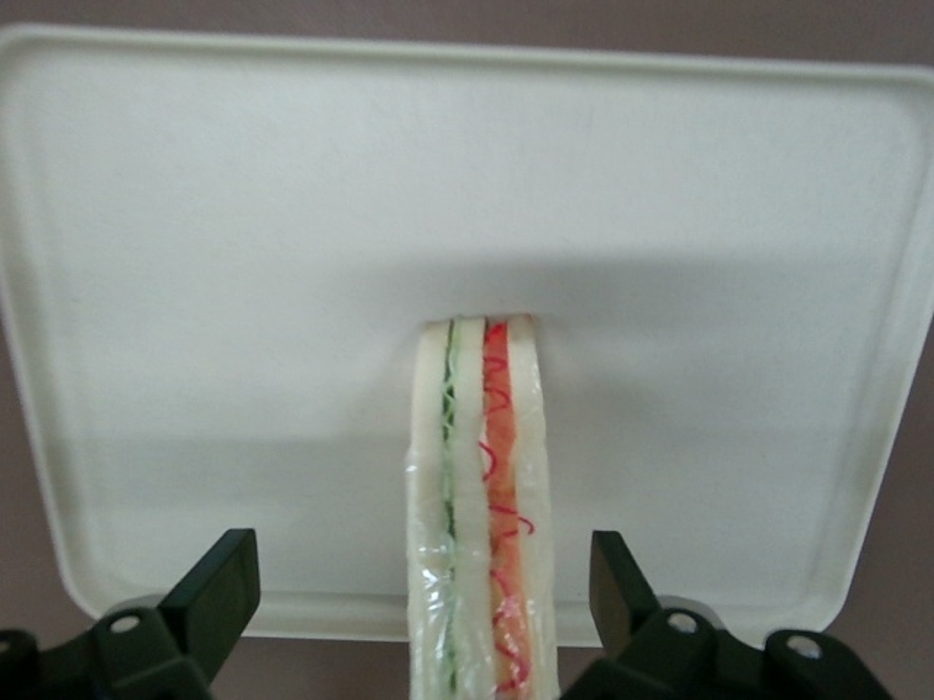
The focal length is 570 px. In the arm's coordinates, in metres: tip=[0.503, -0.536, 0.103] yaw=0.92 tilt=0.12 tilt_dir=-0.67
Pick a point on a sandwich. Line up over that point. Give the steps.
Sandwich: pixel (482, 511)
Where the gripper would land: (436, 473)
Offset right in the image ~ 0.016 m
Offset up in the image ~ -0.011 m
Image right, in the arm's axes = (cos(yaw), sin(yaw)) = (cos(0.92), sin(0.92)) = (0.606, 0.796)
Image up, in the arm's axes = (-sin(yaw), cos(yaw)) = (-0.796, 0.606)
Move = offset right * image right + offset up * image up = 0.016 * (0.606, 0.796) + (-0.011) * (-0.796, 0.606) = (0.018, 0.006) m
Goal = tip + move = (0.503, -0.536) + (0.018, 0.006) = (0.521, -0.530) m
Length of the move = sqrt(0.018**2 + 0.006**2) = 0.019 m
Lined up already (within 0.02 m)? 0.019 < 0.02, so yes
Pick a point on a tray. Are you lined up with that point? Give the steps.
Tray: pixel (221, 218)
Where the gripper would land: (436, 473)
Offset right in the image ~ -0.088 m
Offset up in the image ~ 0.088 m
Image right, in the arm's axes = (cos(yaw), sin(yaw)) = (cos(0.92), sin(0.92)) = (0.606, 0.796)
Image up, in the arm's axes = (-sin(yaw), cos(yaw)) = (-0.796, 0.606)
Move = offset right * image right + offset up * image up = -0.088 * (0.606, 0.796) + 0.088 * (-0.796, 0.606) = (-0.123, -0.017) m
Goal = tip + move = (0.503, -0.536) + (-0.123, -0.017) = (0.380, -0.553) m
Length of the move = sqrt((-0.123)**2 + (-0.017)**2) = 0.124 m
Lined up (within 0.02 m)? 0.124 >= 0.02, so no
